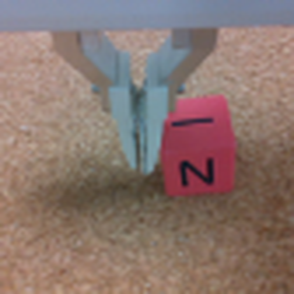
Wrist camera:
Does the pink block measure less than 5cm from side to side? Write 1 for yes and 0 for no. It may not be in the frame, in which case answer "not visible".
1
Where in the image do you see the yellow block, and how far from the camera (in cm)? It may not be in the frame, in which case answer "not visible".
not visible
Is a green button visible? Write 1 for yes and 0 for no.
0
